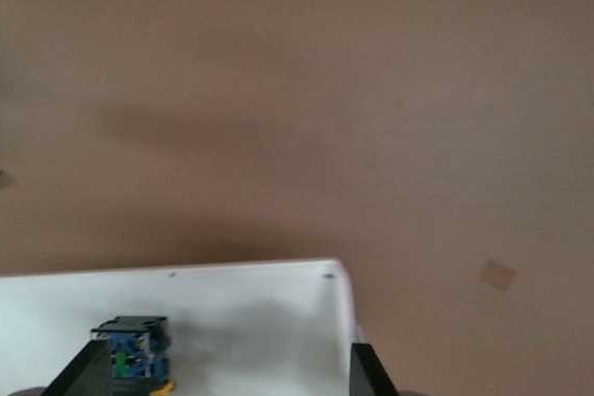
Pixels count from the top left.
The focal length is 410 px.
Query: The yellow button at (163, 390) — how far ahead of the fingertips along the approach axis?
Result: Estimated 6.8 centimeters.
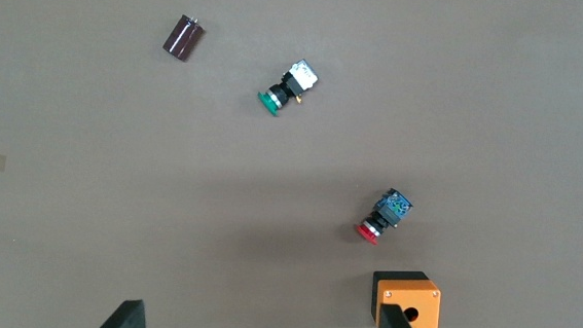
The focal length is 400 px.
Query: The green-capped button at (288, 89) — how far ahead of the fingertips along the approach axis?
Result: Estimated 37.5 centimeters.
